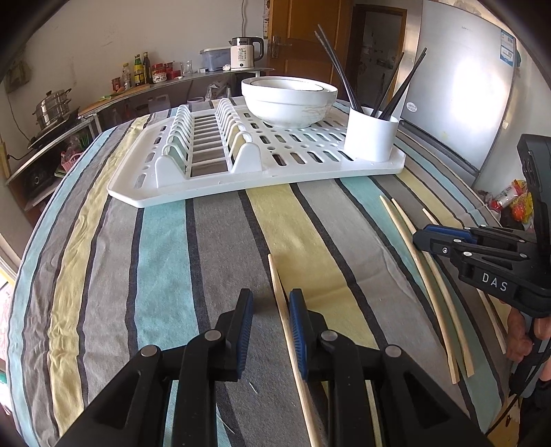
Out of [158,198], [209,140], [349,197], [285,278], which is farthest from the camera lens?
[209,140]

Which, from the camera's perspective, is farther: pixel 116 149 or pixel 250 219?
pixel 116 149

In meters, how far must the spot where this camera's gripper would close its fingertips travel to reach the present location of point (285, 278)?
0.017

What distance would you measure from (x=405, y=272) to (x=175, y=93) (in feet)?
5.496

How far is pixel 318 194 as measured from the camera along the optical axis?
20.2 cm

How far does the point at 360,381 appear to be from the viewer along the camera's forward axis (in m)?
0.052

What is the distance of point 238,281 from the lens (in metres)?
0.138

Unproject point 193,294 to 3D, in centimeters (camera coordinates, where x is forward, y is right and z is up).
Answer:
(12.9, -5.2, -3.5)

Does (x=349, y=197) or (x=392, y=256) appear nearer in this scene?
(x=392, y=256)

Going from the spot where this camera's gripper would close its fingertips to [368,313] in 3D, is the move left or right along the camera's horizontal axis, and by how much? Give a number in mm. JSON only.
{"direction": "right", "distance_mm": 65}

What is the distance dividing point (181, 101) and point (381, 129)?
61.87 inches

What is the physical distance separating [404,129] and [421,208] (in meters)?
0.926

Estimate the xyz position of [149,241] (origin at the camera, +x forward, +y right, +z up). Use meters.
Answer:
(0.155, -0.102, 0.000)

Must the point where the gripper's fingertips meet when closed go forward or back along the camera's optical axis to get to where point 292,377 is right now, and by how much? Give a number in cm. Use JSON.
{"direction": "back", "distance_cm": 3.1}

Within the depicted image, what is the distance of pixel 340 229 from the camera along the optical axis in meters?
0.173

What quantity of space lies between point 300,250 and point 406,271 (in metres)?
0.091

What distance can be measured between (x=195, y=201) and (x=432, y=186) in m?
0.322

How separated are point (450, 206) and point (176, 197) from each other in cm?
33.9

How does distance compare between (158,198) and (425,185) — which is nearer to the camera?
(158,198)

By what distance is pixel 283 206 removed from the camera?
0.616 feet

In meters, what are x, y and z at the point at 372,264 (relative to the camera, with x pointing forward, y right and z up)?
(0.152, 0.077, -0.018)

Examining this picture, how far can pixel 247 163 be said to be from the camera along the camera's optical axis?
0.196 meters

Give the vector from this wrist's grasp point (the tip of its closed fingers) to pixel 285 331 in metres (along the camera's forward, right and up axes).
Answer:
(-0.013, 0.008, -0.019)

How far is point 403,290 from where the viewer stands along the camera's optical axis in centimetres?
13.7

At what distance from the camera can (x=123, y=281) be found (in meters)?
0.130

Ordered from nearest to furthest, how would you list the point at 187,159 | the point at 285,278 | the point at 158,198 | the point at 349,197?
the point at 285,278 < the point at 158,198 < the point at 349,197 < the point at 187,159

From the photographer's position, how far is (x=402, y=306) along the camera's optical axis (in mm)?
128
